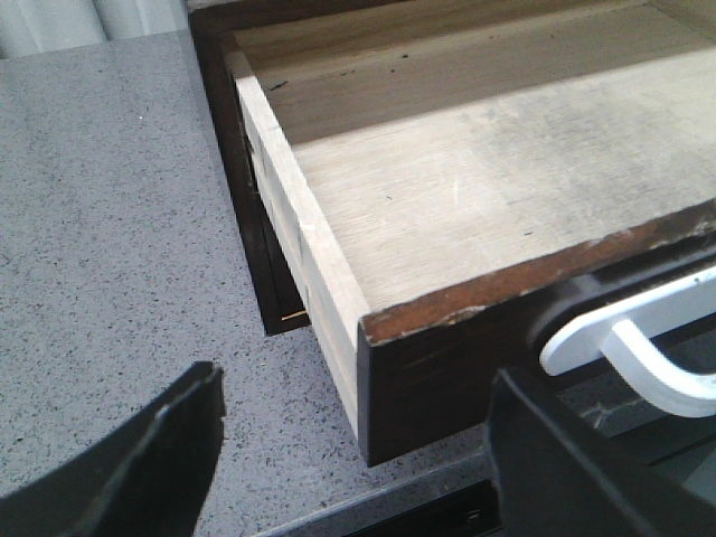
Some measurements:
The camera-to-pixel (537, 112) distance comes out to 32.3 centimetres.
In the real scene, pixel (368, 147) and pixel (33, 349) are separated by 25.4 centimetres, point to point.
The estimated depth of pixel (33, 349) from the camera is 35.8 centimetres.
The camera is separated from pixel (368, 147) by 29.6 centimetres.
